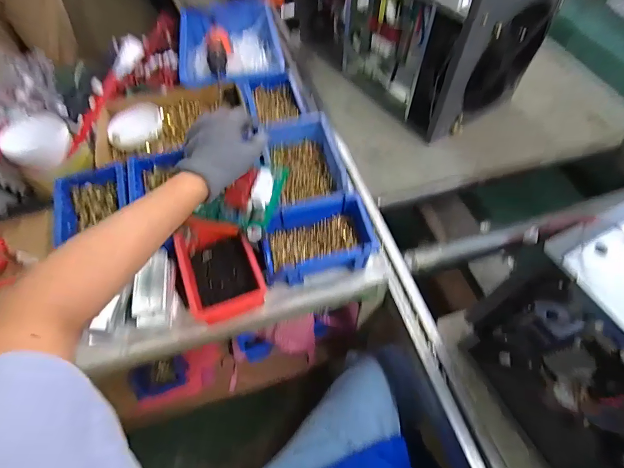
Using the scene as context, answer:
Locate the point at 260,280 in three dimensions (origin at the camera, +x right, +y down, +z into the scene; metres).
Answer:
(-0.068, 0.062, 0.453)

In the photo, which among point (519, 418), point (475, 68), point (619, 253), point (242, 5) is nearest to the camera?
point (619, 253)

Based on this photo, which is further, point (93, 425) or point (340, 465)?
point (340, 465)

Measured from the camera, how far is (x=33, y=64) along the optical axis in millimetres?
758

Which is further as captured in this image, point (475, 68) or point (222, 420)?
point (222, 420)

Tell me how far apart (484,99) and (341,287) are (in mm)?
486

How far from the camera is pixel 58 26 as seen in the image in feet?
4.126

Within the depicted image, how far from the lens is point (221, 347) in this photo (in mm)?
811

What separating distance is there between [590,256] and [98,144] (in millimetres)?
709

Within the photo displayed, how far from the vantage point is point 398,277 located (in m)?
0.546

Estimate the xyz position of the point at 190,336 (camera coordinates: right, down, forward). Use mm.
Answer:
(-170, 144, 474)

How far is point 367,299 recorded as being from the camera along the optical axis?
53.8 centimetres

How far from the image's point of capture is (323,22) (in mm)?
868

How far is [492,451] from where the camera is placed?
406 millimetres

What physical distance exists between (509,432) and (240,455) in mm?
918

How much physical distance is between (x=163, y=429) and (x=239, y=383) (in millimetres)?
433

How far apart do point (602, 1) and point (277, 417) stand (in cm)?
165.9

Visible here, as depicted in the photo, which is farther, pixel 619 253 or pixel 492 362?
pixel 492 362

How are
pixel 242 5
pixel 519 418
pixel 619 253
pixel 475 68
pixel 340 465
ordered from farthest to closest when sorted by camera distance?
pixel 242 5, pixel 475 68, pixel 340 465, pixel 519 418, pixel 619 253

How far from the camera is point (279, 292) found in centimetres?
49.4

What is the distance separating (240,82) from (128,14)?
125.8 centimetres

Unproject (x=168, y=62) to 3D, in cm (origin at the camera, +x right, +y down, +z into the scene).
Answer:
(-33.8, -40.6, 81.7)

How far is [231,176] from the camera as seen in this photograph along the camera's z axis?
16.12 inches
